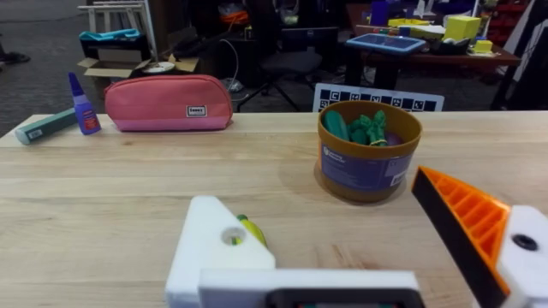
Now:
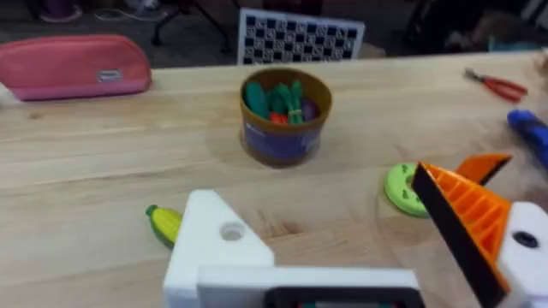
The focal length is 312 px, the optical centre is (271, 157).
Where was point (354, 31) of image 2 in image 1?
[433, 103]
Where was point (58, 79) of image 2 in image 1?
[153, 113]
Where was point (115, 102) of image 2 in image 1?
[197, 136]
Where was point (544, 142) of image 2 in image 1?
out of view
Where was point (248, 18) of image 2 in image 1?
[322, 91]
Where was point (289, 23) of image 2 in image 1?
[363, 96]
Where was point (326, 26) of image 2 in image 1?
[401, 99]
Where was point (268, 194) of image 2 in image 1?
[345, 229]
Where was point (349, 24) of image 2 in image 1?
[427, 98]
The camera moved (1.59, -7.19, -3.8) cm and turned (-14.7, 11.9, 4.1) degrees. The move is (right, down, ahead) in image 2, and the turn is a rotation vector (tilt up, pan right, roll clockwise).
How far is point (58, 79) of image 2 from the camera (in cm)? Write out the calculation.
Same point in image 1: (153, 113)
Lens distortion: small
Corrected for the turn = (153, 113) rotated by (14.7, -11.9, -4.1) degrees = (51, 29)
Parallax in y = 29 - 79 = -50 px
Pixels from centre = 29 - 157 = -128 px
Depth = (focal length * move down - pixels from centre * move ahead) / parallax = (312 * (-7.19) - (-128) * (-3.8)) / (-50) = (-2243.28 - 486.4) / (-50) = -2729.68 / (-50) = 54.6 cm
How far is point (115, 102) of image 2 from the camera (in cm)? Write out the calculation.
Same point in image 1: (197, 136)
Lens distortion: small
Corrected for the turn = (197, 136) rotated by (14.7, -11.9, -4.1) degrees = (113, 56)
Parallax in y = 56 - 102 = -46 px
Pixels from centre = 56 - 157 = -101 px
Depth = (focal length * move down - pixels from centre * move ahead) / parallax = (312 * (-7.19) - (-101) * (-3.8)) / (-46) = (-2243.28 - 383.8) / (-46) = -2627.08 / (-46) = 57.1 cm
